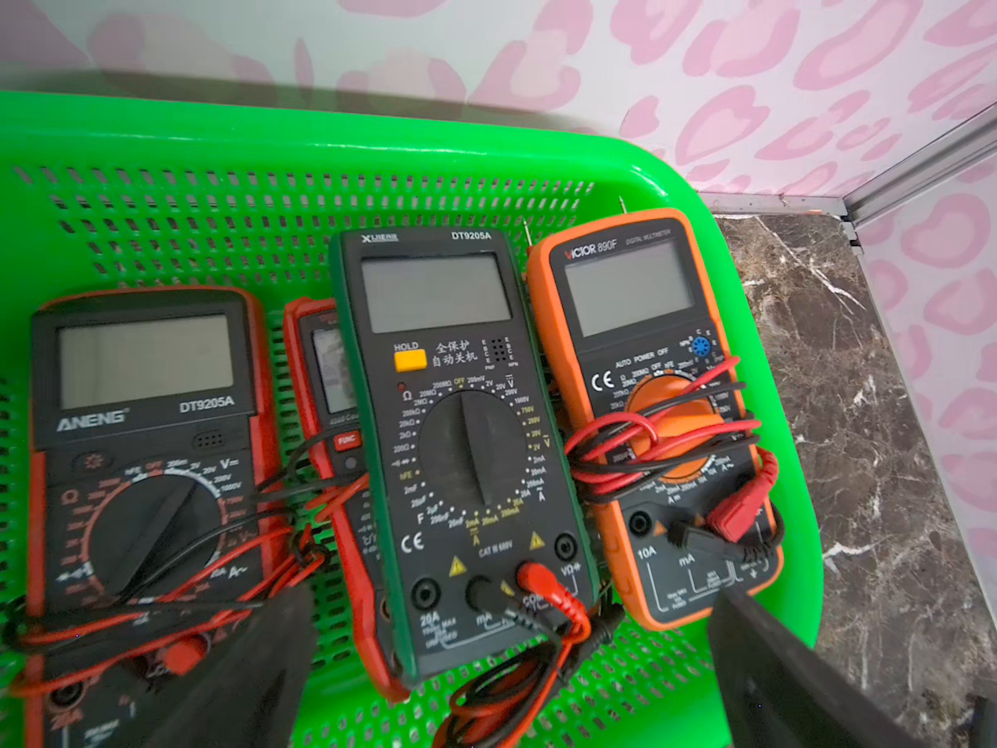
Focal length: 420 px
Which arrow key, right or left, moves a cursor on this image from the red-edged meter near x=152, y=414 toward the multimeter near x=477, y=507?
right
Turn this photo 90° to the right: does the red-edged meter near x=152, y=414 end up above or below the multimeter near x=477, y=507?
above
